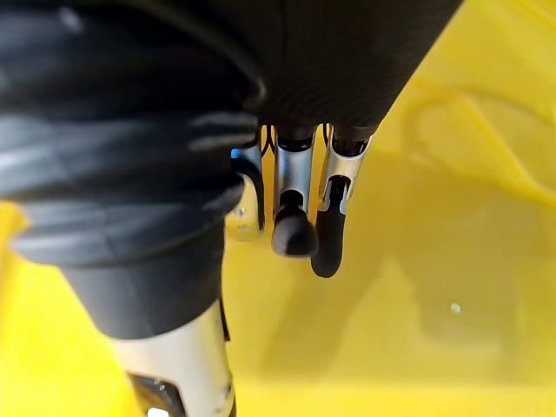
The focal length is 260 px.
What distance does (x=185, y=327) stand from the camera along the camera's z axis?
0.200 ft

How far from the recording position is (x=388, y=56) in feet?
0.202

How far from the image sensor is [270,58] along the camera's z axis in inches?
2.24

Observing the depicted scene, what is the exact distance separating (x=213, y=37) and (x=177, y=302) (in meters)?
0.053

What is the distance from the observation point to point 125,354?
59 mm

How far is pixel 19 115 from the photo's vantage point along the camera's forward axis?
0.039 m

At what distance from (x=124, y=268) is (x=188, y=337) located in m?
0.023

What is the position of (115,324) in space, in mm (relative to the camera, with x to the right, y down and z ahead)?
(-33, 22, 56)

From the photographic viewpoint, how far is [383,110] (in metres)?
0.082

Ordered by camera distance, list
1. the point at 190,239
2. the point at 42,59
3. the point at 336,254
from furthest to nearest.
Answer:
1. the point at 336,254
2. the point at 190,239
3. the point at 42,59

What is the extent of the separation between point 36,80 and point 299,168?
0.317ft

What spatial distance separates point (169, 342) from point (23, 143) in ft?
0.156

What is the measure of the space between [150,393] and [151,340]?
16 millimetres

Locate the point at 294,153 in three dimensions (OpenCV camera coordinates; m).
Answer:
(0.011, -0.030, 0.117)

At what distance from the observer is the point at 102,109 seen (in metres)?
0.042

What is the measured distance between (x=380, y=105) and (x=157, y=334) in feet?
0.281

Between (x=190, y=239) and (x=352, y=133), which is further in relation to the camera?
(x=352, y=133)

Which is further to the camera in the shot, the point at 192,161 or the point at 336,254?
the point at 336,254

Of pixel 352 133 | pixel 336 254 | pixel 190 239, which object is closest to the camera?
pixel 190 239

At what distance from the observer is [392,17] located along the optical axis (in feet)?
0.173

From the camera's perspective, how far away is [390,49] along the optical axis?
60 millimetres

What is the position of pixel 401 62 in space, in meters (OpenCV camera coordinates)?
(0.032, -0.039, 0.064)

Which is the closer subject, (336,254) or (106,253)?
(106,253)
